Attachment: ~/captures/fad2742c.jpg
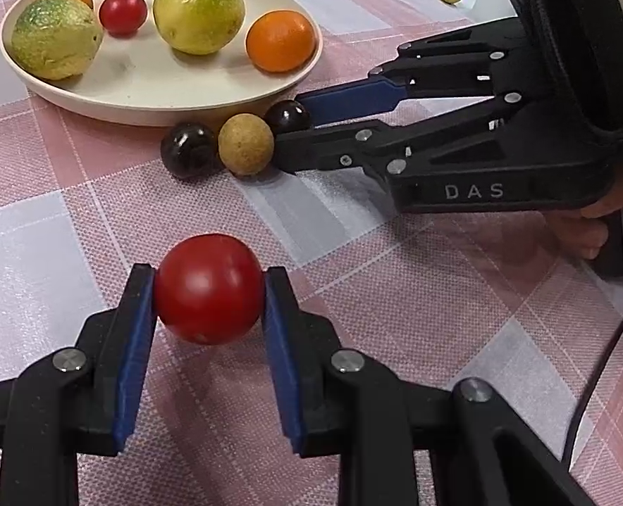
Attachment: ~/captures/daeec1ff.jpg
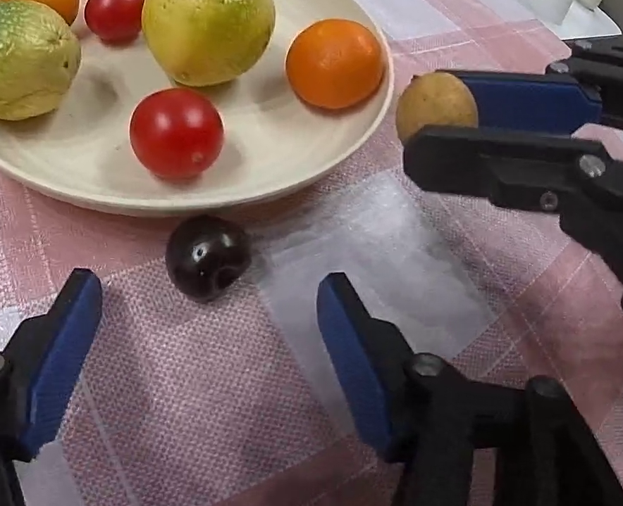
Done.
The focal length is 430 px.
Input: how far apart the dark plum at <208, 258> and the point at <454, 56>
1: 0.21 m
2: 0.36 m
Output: 1
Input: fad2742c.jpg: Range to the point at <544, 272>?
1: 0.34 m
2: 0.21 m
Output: 2
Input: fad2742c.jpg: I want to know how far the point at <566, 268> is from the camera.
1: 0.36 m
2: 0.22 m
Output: 2
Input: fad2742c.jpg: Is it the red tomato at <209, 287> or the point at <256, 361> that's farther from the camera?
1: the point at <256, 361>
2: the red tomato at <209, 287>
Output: 1
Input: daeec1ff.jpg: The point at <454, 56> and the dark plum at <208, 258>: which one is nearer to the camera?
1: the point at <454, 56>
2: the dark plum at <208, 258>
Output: 2
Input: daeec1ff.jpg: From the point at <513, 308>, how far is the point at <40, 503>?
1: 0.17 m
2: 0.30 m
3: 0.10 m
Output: 1
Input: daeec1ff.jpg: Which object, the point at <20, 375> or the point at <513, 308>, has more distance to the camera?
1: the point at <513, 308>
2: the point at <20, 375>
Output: 1
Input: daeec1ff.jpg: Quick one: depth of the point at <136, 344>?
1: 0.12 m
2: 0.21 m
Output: 1
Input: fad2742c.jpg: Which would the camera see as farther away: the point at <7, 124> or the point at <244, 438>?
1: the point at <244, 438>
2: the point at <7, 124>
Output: 2
